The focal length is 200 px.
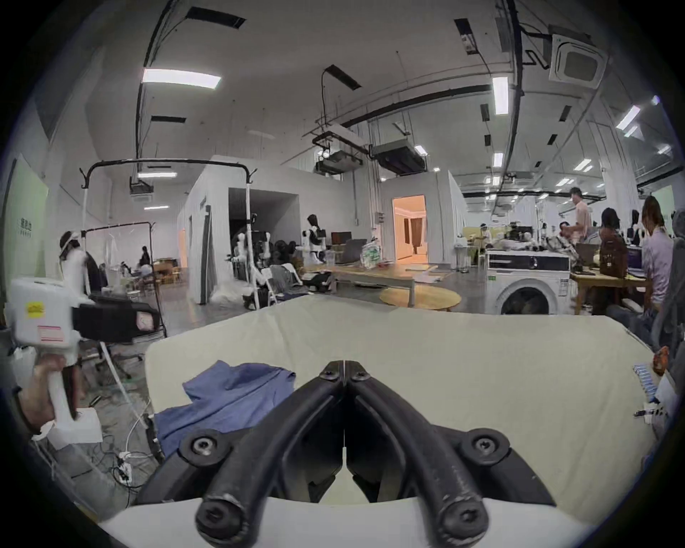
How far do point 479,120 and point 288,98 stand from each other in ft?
19.52

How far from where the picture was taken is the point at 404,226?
6.22 metres

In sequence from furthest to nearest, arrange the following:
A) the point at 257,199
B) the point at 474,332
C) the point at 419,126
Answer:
the point at 419,126 > the point at 257,199 > the point at 474,332

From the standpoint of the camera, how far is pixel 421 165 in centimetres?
526.9

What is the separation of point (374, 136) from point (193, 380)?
7168 mm

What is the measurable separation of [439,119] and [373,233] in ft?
14.99

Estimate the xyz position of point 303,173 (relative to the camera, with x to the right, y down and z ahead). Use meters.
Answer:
(-1.076, -2.754, 5.034)

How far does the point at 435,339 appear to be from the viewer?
0.67 m

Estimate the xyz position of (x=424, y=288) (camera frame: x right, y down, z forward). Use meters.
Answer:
(0.862, 0.154, 2.035)

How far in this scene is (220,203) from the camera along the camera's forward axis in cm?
347.4

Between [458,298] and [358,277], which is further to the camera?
[458,298]

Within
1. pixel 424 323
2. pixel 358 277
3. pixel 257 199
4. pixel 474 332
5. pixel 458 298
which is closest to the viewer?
pixel 474 332

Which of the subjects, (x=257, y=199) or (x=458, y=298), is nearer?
(x=458, y=298)

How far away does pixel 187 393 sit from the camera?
36.8 centimetres

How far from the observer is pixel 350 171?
6090mm

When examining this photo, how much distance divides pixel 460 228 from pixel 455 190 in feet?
4.06

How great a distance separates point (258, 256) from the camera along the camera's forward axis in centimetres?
306.2

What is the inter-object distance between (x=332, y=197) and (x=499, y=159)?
17.813 ft

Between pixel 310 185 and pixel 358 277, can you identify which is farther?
pixel 310 185

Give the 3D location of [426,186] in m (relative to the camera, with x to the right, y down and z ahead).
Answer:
(2.553, -2.660, 5.472)

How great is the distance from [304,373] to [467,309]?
8.689 feet

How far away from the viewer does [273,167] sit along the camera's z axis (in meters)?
4.40

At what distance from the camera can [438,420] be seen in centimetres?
30.7
